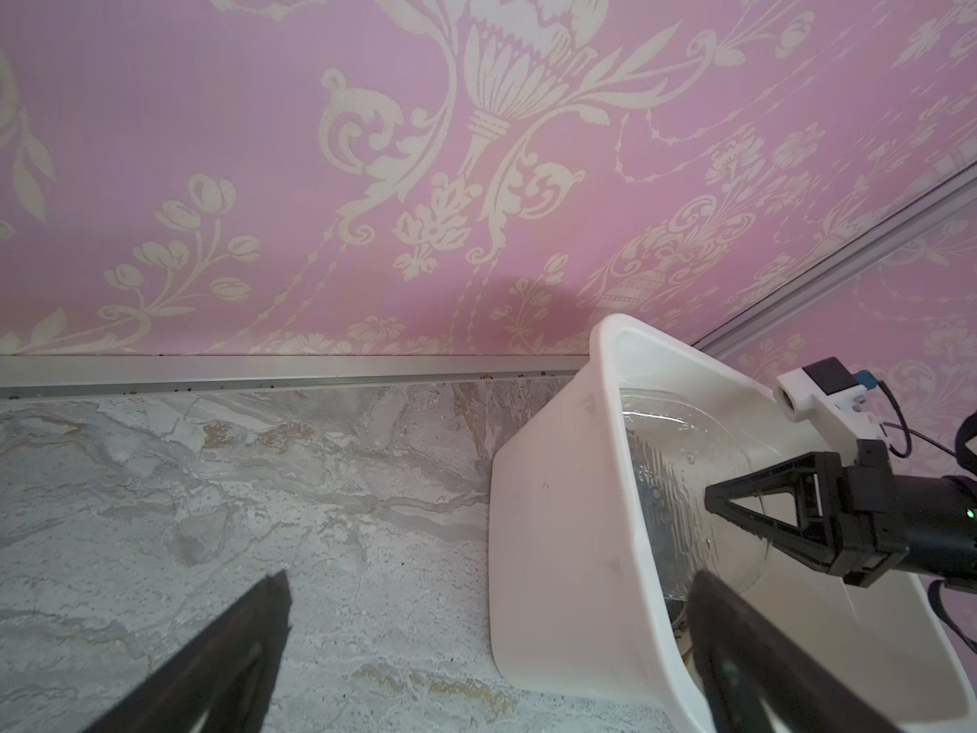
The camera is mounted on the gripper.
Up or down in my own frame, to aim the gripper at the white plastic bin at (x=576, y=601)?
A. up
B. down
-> B
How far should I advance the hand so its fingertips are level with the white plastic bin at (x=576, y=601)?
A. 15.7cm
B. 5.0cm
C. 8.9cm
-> C
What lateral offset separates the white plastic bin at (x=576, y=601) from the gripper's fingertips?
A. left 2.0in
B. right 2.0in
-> B
